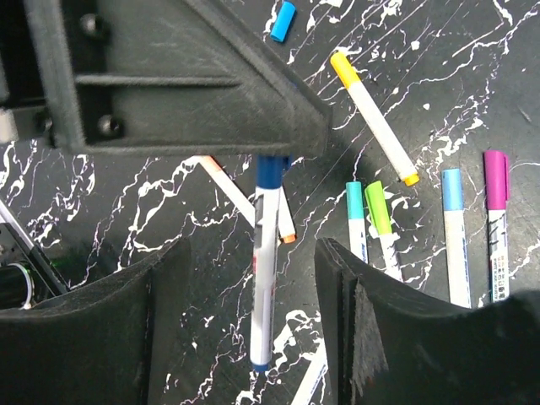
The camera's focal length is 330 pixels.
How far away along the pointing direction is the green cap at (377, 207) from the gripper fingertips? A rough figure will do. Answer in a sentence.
That'd be 8 centimeters.

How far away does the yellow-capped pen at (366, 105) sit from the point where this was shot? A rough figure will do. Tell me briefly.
Maybe 26 centimeters.

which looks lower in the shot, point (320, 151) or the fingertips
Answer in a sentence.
The fingertips are lower in the shot.

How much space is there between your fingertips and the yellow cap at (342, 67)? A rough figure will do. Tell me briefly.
Around 19 centimeters to the yellow cap at (342, 67).

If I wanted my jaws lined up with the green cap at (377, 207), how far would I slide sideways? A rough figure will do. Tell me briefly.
For the green cap at (377, 207): 9 centimeters to the right.

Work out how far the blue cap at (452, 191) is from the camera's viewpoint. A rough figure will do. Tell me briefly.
24 centimeters from the camera.

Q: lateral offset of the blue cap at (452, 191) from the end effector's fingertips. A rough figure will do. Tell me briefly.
14 centimeters to the right, more or less.

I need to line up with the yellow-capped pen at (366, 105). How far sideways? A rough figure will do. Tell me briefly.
Should be 9 centimeters to the right.

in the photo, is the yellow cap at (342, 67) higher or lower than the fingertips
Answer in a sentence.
The yellow cap at (342, 67) is higher in the photo.

